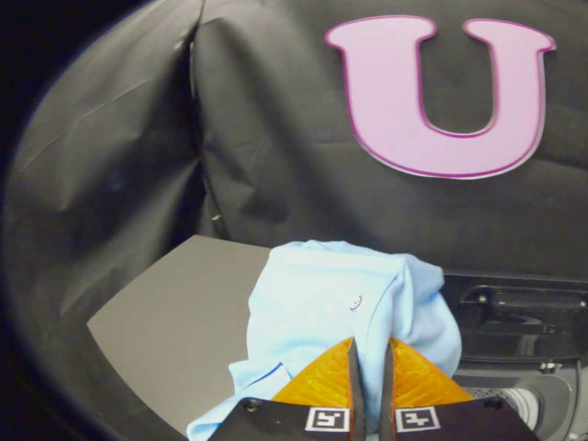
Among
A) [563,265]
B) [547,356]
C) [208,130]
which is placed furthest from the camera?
[208,130]

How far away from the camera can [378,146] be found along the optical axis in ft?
1.114

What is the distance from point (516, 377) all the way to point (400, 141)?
49.0 cm

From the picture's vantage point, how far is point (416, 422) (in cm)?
4.5

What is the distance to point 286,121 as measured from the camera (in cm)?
38.7

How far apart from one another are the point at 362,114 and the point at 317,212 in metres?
0.210

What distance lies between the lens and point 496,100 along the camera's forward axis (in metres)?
0.209

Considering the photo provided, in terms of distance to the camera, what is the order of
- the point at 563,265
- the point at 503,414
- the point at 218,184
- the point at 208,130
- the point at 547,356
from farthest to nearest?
the point at 218,184
the point at 208,130
the point at 563,265
the point at 547,356
the point at 503,414

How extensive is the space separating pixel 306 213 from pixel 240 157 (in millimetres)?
174

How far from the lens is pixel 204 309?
0.907 feet

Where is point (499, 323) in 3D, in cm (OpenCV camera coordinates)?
(26.1, 15.7, 22.2)

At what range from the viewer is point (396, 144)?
1.062 feet

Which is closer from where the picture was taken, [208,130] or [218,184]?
[208,130]

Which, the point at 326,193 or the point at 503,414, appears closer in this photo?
the point at 503,414

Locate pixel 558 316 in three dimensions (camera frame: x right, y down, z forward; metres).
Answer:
(0.312, 0.134, 0.155)

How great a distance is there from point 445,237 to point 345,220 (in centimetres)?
17.5

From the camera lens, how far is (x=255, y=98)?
1.258 ft

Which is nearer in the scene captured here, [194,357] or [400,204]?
[194,357]

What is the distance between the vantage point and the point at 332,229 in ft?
1.493

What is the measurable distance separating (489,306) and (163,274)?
0.472 metres

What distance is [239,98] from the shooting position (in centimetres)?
39.5

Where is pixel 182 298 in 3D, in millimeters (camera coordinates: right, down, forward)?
(-159, 110, 303)

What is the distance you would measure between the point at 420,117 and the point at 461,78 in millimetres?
89
